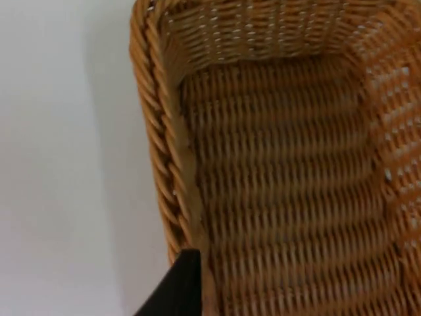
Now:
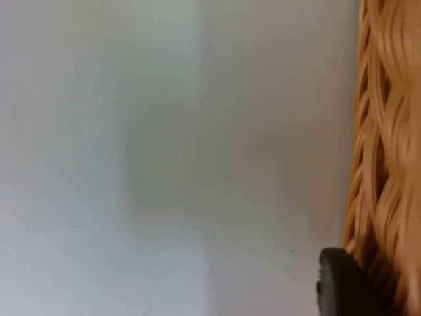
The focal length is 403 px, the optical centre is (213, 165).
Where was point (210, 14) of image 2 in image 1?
[94, 131]
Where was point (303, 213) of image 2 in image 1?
[154, 223]
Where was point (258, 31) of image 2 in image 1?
[119, 136]
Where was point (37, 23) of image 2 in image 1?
[13, 140]
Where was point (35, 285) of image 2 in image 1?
[5, 269]
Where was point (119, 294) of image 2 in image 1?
[51, 274]
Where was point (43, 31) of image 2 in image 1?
[16, 143]
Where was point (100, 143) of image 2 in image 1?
[42, 192]
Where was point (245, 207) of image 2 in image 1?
[121, 221]
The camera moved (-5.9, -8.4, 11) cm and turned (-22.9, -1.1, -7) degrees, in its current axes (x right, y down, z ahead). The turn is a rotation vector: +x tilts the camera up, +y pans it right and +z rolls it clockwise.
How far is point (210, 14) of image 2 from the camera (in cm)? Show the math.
Match in image 1: (94, 131)
Lens distortion: small
With the camera's turn undone = (94, 131) rotated by (22.9, 1.1, 7) degrees = (104, -62)
Parallax in x = 104 − 210 = -106 px
Pixels from centre = 104 − 213 = -109 px
Depth = (focal length × move right − pixels from centre × move ahead) ÷ parallax = (403 × (-5.9) − (-109) × 11) ÷ (-106) = (-2377.7 − (-1199)) ÷ (-106) = -1178.7 ÷ (-106) = 11.1 cm
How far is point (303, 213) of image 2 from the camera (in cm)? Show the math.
Match in image 1: (154, 223)
Lens distortion: small
With the camera's turn undone = (154, 223) rotated by (22.9, 1.1, 7) degrees = (164, 52)
Parallax in y = 52 − 213 = -161 px
Pixels from centre = 52 − 165 = -113 px
Depth = (focal length × move down − pixels from centre × move ahead) ÷ parallax = (403 × (-8.4) − (-113) × 11) ÷ (-161) = (-3385.2 − (-1243)) ÷ (-161) = -2142.2 ÷ (-161) = 13.3 cm
